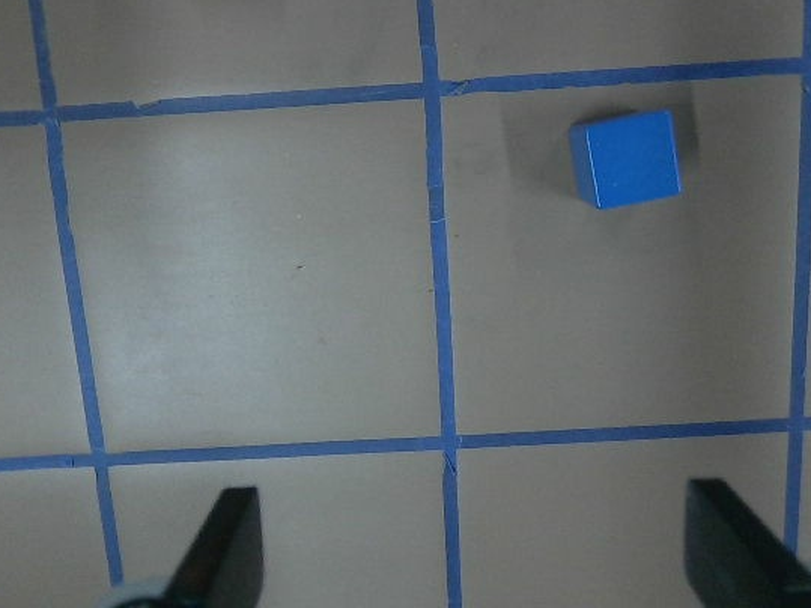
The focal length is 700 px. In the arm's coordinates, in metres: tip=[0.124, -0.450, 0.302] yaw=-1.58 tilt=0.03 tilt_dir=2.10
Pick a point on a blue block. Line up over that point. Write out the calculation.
Blue block: pixel (626, 157)
Where the gripper would land: (449, 283)
Gap right in the image: about 0.102 m
Gap up in the image: about 0.081 m
Image right, in the arm's axes = (cos(yaw), sin(yaw)) = (cos(-1.58), sin(-1.58)) = (-0.009, -1.000)
Image up, in the arm's axes = (-sin(yaw), cos(yaw)) = (1.000, -0.009)
Move = gap right * image right + gap up * image up = 0.102 * (-0.009, -1.000) + 0.081 * (1.000, -0.009) = (0.080, -0.103) m
New position = tip + move = (0.124, -0.450) + (0.080, -0.103) = (0.204, -0.553) m
Distance to move = sqrt(0.080^2 + (-0.103)^2) = 0.130 m
Already lined up (within 0.02 m)? 0.130 >= 0.02, so no
